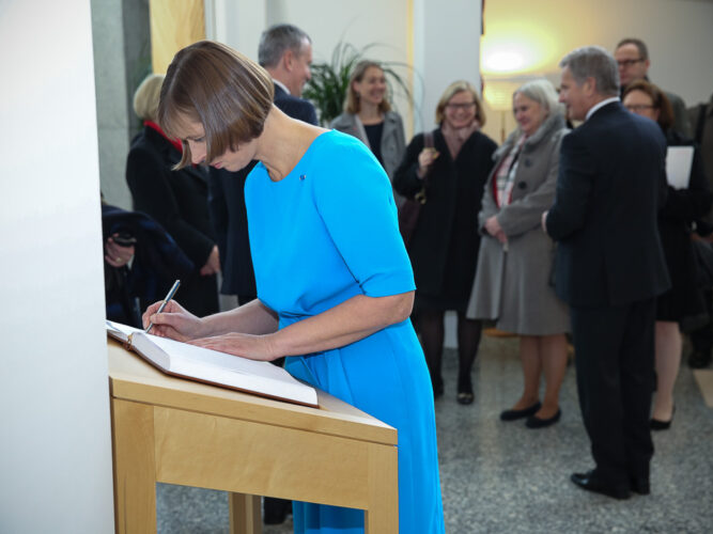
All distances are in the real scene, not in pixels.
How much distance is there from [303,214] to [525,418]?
259cm

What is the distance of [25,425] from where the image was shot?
0.73m

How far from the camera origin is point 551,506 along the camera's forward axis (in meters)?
2.56

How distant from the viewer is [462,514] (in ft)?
8.24

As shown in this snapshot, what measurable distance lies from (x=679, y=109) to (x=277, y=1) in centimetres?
241

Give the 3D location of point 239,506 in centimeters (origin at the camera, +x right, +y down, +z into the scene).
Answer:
(-24, 49, 151)

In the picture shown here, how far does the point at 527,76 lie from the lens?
20.4 feet

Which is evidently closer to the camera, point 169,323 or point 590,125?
point 169,323

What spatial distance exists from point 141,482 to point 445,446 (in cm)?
245

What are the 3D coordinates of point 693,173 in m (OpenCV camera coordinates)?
(1.37, -0.38, 3.03)

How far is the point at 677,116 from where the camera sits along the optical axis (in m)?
3.62

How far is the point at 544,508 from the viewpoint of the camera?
100 inches

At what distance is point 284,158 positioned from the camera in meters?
1.23

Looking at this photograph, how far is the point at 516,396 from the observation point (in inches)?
149

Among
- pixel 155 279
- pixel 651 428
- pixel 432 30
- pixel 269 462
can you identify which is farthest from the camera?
pixel 432 30

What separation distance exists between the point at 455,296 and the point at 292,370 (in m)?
2.47

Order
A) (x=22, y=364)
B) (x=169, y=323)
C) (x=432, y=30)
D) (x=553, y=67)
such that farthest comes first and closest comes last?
(x=553, y=67) > (x=432, y=30) > (x=169, y=323) > (x=22, y=364)

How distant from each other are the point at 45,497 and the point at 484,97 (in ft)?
19.6

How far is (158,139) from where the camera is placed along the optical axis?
2.68 m

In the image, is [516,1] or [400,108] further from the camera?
[516,1]

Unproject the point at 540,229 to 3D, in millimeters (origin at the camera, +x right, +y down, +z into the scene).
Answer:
(824, -170, 3352)

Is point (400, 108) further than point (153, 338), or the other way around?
point (400, 108)

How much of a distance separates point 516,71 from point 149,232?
484cm
